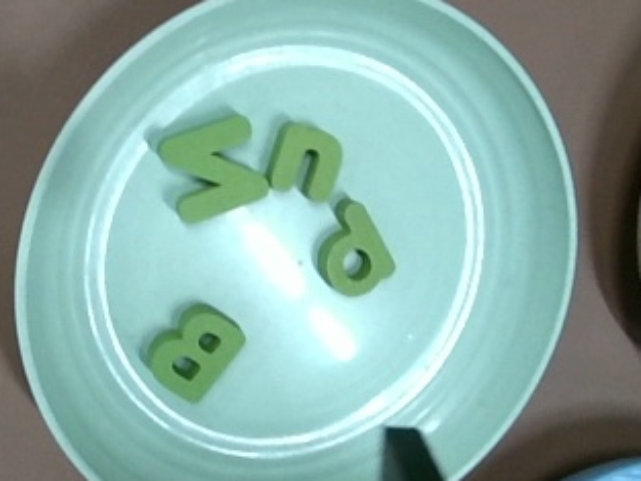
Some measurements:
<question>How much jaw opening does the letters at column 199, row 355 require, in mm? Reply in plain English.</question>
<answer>In reality, the letters at column 199, row 355 is 32 mm wide.</answer>
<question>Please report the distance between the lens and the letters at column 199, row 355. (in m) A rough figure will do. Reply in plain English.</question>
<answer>The letters at column 199, row 355 lies at roughly 0.27 m from the camera.</answer>
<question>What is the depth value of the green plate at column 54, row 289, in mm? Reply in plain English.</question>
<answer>The green plate at column 54, row 289 sits 249 mm from the camera.</answer>
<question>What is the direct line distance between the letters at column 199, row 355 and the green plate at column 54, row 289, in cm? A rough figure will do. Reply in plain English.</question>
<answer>The Euclidean distance from the letters at column 199, row 355 to the green plate at column 54, row 289 measures 6 cm.</answer>
